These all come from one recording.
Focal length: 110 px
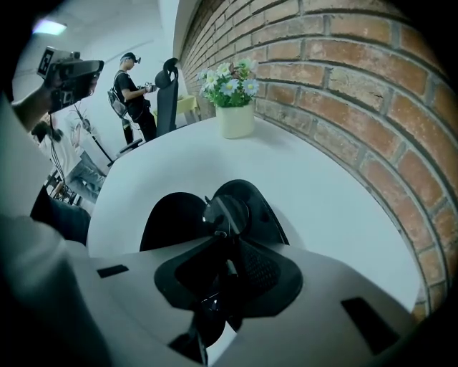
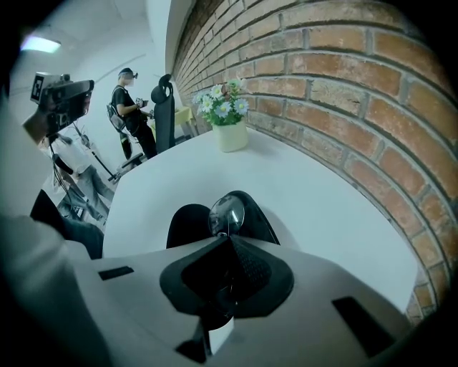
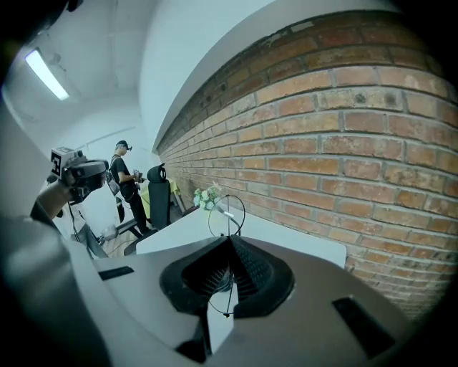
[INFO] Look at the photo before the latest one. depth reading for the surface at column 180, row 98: 172.7 centimeters
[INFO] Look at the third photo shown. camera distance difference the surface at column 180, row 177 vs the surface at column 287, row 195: 99.8 centimeters
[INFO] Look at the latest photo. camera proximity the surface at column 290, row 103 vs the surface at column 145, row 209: the surface at column 290, row 103
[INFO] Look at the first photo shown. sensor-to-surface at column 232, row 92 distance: 16.2 centimeters
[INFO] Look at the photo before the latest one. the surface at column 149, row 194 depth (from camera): 25.1 centimeters
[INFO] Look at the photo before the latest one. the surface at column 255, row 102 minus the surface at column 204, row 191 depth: 9.5 centimeters
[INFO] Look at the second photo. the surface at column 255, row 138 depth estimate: 35.8 centimeters
